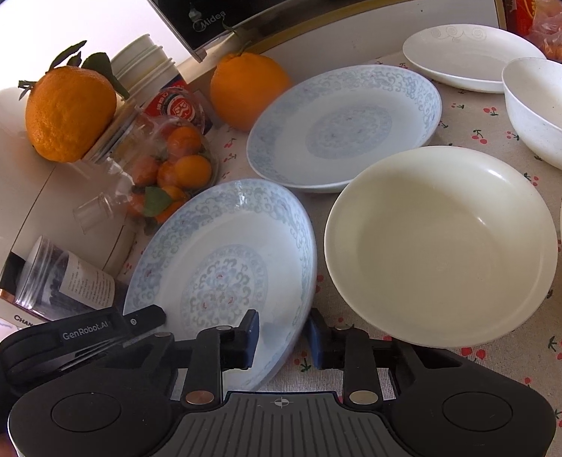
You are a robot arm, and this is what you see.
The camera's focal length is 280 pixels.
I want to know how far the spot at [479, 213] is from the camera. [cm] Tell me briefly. The spot at [479, 213] lies at roughly 13.5 cm from the camera.
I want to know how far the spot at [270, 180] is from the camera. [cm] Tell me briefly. The spot at [270, 180] lies at roughly 18.2 cm from the camera.
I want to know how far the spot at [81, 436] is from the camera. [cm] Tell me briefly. The spot at [81, 436] lies at roughly 3.3 cm from the camera.
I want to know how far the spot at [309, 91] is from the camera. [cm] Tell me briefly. The spot at [309, 91] lies at roughly 28.0 cm from the camera.
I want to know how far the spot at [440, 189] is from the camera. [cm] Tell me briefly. The spot at [440, 189] lies at roughly 14.5 cm from the camera.
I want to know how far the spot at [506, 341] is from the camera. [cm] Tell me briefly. The spot at [506, 341] lies at roughly 10.2 cm from the camera.
